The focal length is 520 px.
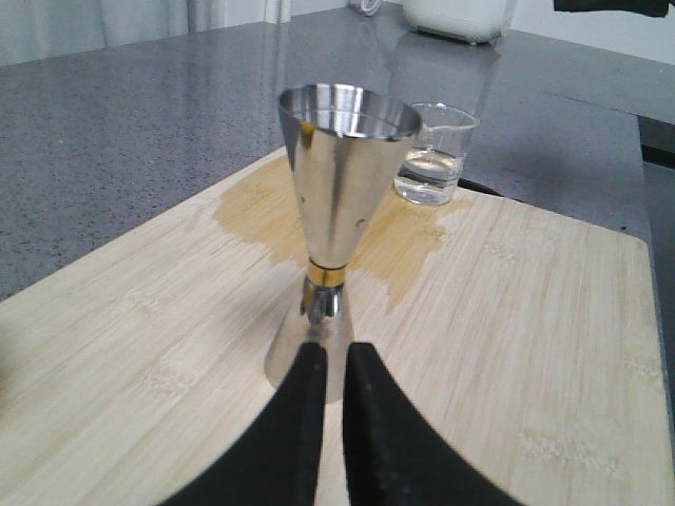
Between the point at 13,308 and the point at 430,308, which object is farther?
the point at 430,308

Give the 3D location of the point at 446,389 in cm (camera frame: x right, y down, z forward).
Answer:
(4.7, 6.9, 22.8)

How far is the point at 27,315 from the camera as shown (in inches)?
9.01

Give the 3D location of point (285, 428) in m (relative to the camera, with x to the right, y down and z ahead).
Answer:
(-0.008, 0.028, 0.075)

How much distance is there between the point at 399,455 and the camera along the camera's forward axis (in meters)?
0.07

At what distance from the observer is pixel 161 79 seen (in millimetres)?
582

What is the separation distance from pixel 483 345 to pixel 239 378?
11.9 cm

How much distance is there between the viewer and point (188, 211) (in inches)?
12.59

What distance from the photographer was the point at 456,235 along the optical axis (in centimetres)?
34.2

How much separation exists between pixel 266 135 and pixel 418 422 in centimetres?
43.6

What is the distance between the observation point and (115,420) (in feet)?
0.63

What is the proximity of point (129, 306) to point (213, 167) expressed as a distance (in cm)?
19.4

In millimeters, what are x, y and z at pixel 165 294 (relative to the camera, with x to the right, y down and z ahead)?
(-84, 31, 253)

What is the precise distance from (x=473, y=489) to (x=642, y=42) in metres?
1.39

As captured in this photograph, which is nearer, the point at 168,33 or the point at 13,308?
the point at 13,308

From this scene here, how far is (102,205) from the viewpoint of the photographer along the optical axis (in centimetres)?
34.8

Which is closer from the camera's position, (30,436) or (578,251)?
(30,436)

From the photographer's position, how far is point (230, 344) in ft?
0.76

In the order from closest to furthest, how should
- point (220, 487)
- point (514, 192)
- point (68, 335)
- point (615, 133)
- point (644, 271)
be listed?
point (220, 487) < point (68, 335) < point (644, 271) < point (514, 192) < point (615, 133)

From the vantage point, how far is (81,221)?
1.072 feet

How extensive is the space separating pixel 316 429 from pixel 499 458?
0.471 ft

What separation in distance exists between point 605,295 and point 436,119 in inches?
6.27

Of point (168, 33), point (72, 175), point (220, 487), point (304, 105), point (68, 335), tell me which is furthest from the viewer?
point (168, 33)
